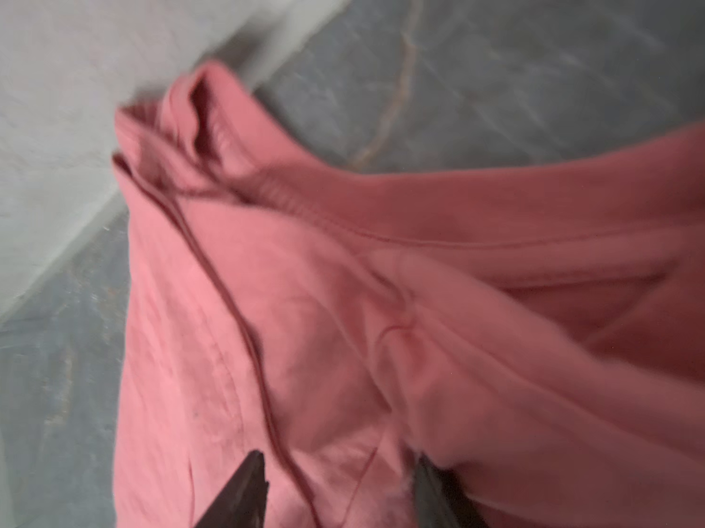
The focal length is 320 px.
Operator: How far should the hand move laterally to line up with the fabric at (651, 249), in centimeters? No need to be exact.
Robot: Right: 7 cm
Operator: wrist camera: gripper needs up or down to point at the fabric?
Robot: Up
